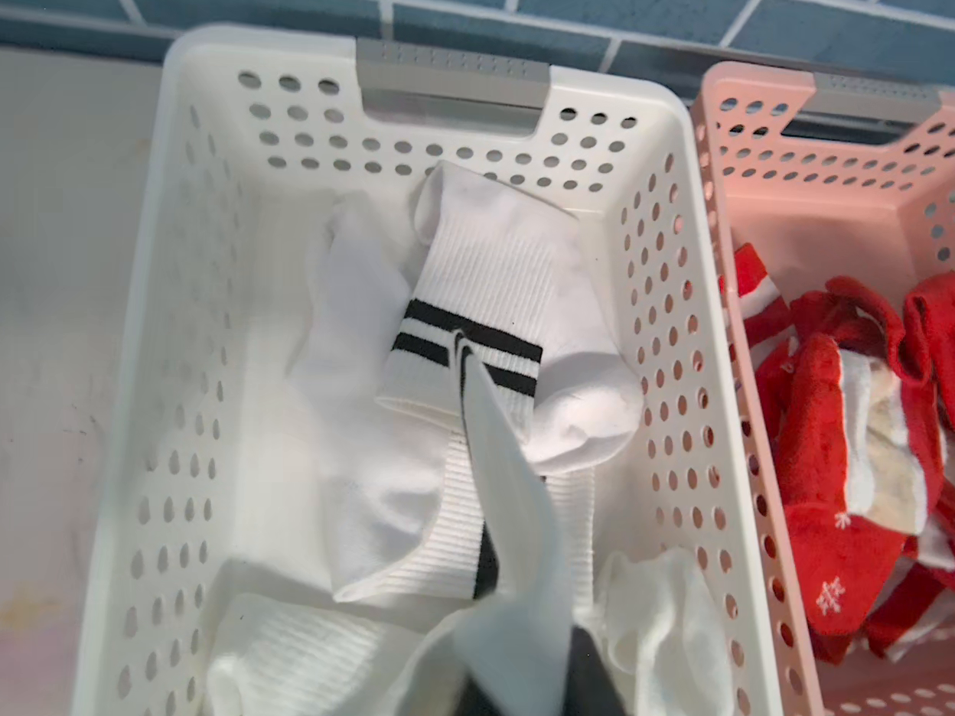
What offset, measured in the gripper's frame, separates the fingertips from the white basket at 132,353?
Options: right 13 cm, up 1 cm and forward 8 cm | left 13 cm, up 1 cm and forward 8 cm
left 13 cm, up 1 cm and forward 8 cm

